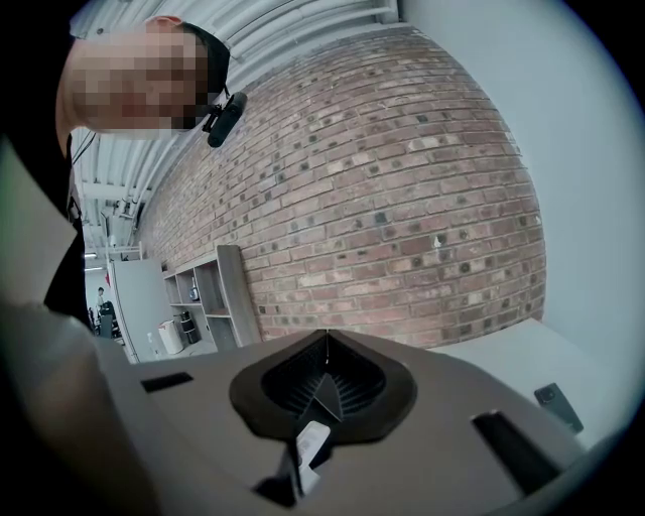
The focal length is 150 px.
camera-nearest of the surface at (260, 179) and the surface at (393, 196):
The surface at (393, 196).
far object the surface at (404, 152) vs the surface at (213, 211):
The surface at (213, 211).
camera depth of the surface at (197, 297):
77.4 cm.
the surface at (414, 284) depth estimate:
47.8 cm.
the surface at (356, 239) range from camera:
53.3 cm.
